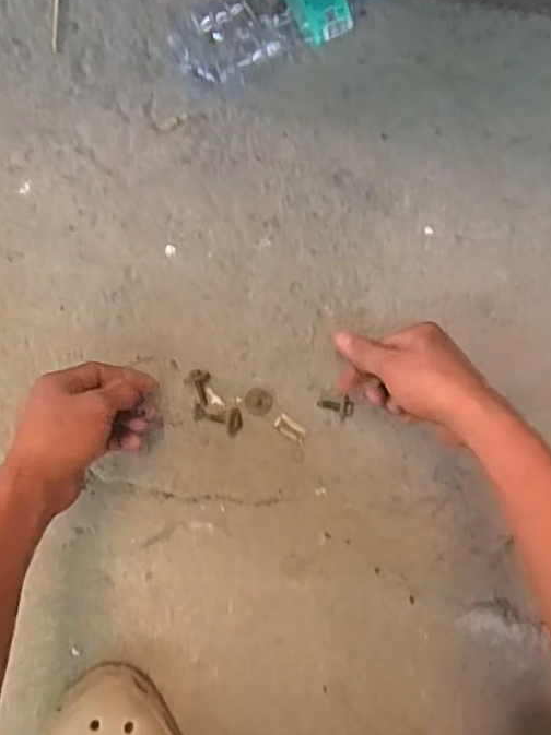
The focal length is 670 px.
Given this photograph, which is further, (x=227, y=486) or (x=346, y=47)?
(x=346, y=47)

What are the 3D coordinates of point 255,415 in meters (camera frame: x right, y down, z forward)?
(-0.018, 0.042, 0.580)

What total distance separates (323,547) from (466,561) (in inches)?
4.70

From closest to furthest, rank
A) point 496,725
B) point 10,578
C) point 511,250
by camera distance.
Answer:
point 10,578
point 496,725
point 511,250

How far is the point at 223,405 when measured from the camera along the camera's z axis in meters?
0.58

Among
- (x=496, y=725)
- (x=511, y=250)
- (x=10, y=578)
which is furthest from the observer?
(x=511, y=250)

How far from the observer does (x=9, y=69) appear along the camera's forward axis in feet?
2.10

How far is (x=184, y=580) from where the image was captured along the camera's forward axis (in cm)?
55.9

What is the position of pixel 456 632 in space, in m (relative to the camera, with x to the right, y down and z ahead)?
(0.152, 0.223, 0.559)

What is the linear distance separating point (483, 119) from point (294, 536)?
424 mm

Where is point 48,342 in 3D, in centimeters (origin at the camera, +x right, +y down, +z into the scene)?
(-20.2, -2.2, 59.1)

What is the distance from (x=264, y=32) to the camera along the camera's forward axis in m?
0.61

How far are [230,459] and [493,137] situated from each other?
0.39 m

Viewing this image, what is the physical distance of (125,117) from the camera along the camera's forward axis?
627 mm

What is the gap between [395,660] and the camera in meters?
0.55

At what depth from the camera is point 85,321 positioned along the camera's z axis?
0.59 meters

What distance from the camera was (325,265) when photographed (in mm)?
609

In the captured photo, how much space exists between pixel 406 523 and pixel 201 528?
176mm

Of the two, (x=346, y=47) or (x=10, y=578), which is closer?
(x=10, y=578)

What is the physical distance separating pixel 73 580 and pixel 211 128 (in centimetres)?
42.4

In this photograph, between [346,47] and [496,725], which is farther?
[346,47]

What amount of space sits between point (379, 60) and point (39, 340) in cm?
41.2

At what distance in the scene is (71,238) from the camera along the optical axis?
60.9cm
